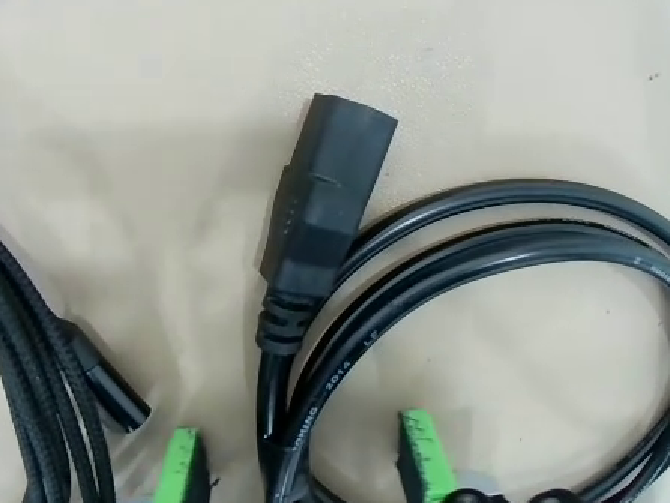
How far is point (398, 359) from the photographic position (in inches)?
5.92

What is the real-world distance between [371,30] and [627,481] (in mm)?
183

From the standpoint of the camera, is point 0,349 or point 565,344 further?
point 565,344

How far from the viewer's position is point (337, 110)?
11.3cm

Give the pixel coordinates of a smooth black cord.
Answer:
[277, 413]

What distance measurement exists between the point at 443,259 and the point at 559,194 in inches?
1.51

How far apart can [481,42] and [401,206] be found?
0.159ft

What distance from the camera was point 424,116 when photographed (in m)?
0.134

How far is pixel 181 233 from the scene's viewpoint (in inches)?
5.19

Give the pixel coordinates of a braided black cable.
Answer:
(6, 346)

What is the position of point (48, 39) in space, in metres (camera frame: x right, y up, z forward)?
(-0.069, 0.053, 0.114)

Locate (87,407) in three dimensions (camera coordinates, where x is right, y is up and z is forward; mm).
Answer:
(-63, -40, 124)

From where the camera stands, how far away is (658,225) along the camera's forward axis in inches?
5.78

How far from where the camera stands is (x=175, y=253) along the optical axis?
0.436 feet

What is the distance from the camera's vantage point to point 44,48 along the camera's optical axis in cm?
11.4

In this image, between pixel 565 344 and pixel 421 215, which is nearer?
pixel 421 215

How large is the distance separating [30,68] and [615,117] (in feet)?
0.525

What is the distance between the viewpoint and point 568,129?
0.141 m

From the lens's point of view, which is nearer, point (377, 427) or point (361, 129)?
point (361, 129)
